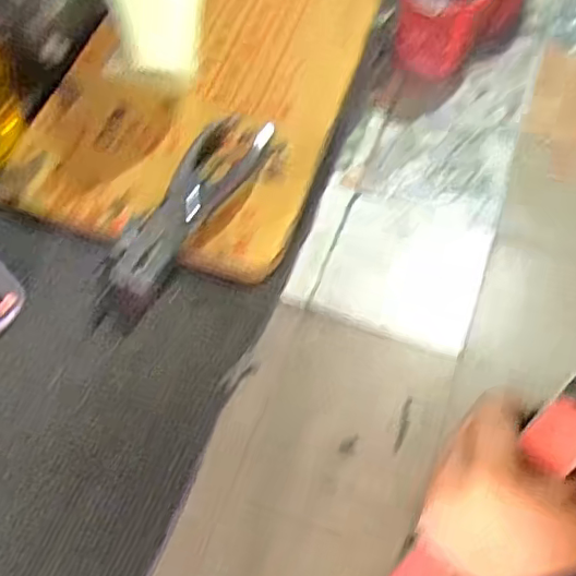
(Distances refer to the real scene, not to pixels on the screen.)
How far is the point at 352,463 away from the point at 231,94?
1.113 m

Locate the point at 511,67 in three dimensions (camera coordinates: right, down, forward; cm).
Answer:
(74.0, -73.3, 204.4)

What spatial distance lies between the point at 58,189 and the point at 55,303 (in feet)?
0.324

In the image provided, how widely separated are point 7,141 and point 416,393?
1.184 m

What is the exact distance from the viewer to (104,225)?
479 mm

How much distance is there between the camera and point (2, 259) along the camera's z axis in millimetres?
440

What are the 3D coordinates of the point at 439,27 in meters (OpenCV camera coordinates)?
(0.465, -0.801, 1.897)

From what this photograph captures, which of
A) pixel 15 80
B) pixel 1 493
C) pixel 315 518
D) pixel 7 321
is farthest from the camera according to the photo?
pixel 315 518

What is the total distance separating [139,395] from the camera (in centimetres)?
42.7

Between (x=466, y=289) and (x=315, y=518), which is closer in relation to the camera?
(x=315, y=518)

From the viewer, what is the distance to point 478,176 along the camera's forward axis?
1.867m

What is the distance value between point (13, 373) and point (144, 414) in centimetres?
9.2

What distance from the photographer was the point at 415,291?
5.671ft

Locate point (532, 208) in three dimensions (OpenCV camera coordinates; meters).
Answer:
(0.727, -0.235, 1.828)

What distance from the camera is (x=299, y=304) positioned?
5.337 feet

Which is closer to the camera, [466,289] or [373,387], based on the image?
[373,387]

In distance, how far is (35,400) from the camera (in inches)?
16.18

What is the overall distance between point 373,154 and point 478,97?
0.424m

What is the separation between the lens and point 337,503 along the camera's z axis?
4.715ft

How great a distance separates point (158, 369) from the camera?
43.6 centimetres

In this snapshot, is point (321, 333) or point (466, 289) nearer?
point (321, 333)

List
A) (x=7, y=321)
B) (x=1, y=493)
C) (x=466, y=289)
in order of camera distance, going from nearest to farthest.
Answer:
(x=1, y=493) < (x=7, y=321) < (x=466, y=289)

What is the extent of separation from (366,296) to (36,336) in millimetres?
1317
